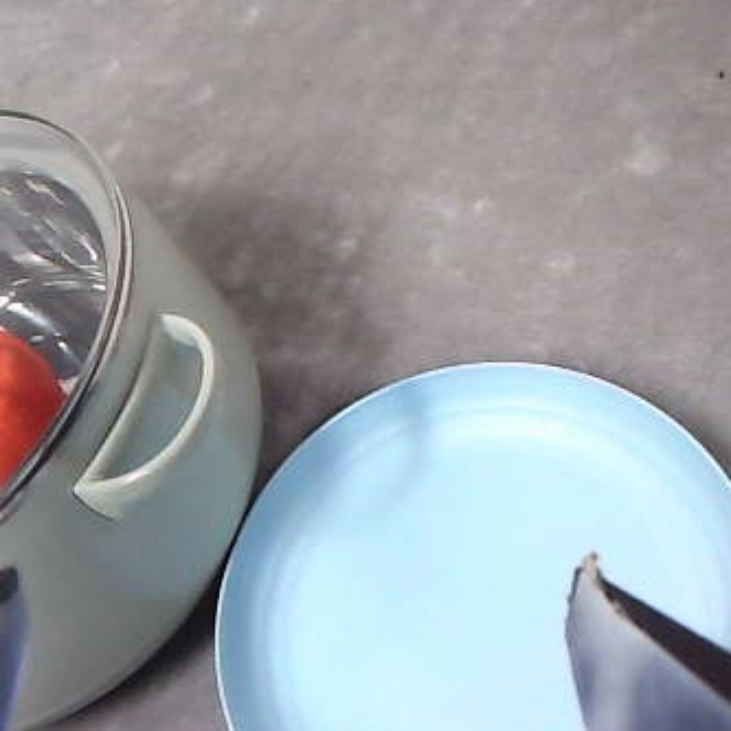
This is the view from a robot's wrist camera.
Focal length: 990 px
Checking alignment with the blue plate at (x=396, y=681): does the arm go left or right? My answer: right.
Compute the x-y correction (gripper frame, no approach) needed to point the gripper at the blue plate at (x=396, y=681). Go 3.8 cm right and 16.2 cm down.
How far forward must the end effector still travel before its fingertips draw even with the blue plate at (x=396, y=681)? Roughly 19.6 cm ahead of the tips.
